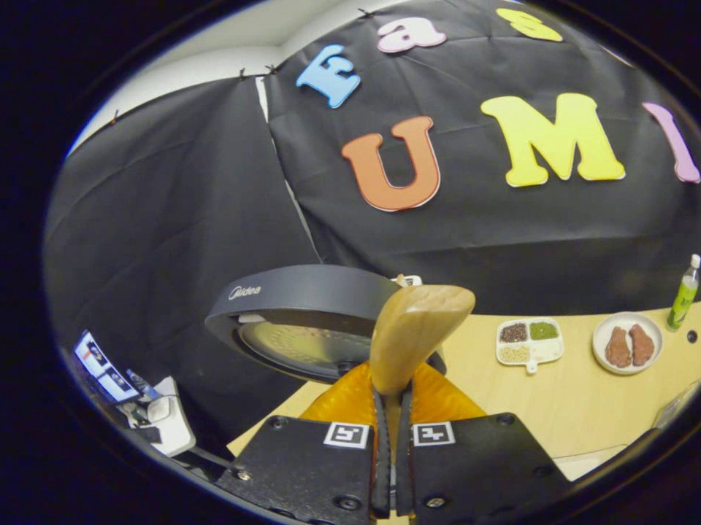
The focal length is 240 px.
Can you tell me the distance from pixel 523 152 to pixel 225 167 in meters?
0.97

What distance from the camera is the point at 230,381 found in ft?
2.90

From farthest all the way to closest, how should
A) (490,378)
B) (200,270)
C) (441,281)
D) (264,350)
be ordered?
(200,270) → (441,281) → (490,378) → (264,350)

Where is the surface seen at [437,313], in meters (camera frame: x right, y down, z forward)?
(0.031, 0.021, 0.077)

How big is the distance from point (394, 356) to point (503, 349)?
1.643ft

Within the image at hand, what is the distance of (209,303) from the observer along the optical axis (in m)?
0.93

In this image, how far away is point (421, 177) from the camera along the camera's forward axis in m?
0.62

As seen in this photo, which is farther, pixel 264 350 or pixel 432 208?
pixel 432 208

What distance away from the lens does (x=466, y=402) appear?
7.6cm

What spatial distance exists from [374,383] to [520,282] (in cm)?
65.6

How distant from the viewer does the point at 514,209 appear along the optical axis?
499 millimetres

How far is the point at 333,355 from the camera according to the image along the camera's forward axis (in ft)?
0.80

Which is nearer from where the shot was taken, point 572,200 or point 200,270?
point 572,200

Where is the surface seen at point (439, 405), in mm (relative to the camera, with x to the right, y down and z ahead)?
(36, 71, 78)

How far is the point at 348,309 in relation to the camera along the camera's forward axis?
0.13 meters

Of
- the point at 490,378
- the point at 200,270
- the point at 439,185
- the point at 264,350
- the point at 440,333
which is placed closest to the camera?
the point at 440,333

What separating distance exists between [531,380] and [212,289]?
1.18 meters

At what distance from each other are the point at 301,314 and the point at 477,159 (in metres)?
0.63

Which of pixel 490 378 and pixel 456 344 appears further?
pixel 456 344

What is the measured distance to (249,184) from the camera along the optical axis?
2.435ft

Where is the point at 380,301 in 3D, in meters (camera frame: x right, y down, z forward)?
(0.018, 0.028, 0.143)

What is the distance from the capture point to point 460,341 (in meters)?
0.53

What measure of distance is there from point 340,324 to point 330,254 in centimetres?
81.0
